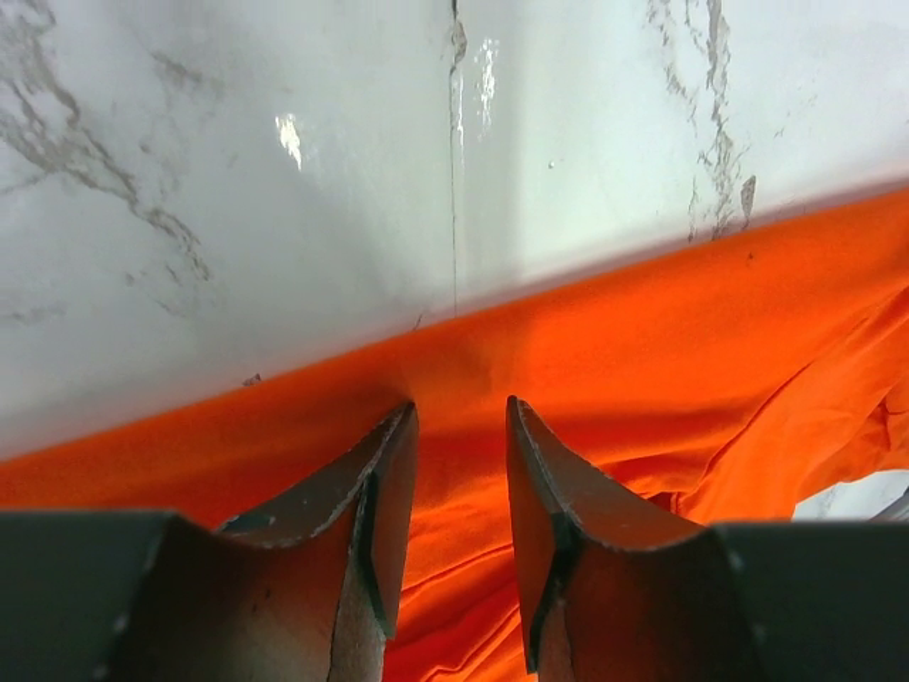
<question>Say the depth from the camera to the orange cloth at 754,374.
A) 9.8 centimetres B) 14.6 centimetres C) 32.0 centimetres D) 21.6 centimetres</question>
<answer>D</answer>
